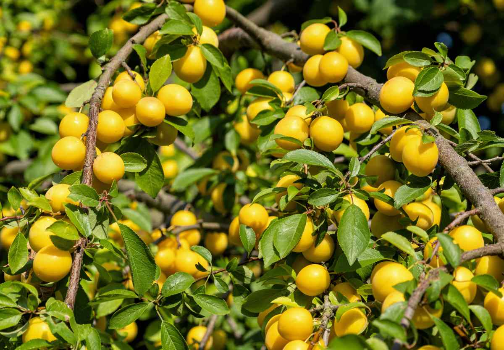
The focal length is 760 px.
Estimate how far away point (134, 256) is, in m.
0.59
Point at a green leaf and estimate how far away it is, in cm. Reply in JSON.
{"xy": [138, 260], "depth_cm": 59.4}
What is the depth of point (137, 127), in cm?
66.7
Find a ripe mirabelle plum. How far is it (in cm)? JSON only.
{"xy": [388, 278], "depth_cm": 51.9}
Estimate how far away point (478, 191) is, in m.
0.55
